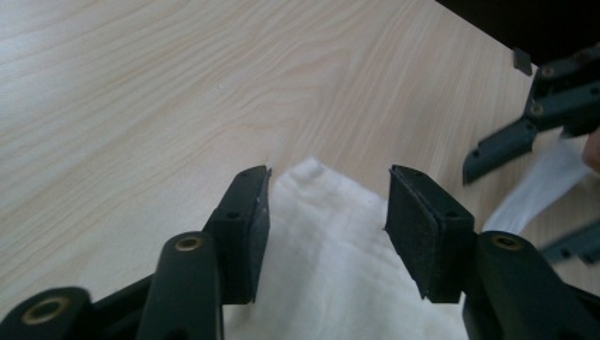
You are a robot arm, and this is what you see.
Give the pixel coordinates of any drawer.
Not found.
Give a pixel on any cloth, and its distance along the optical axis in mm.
(319, 240), 146 mm
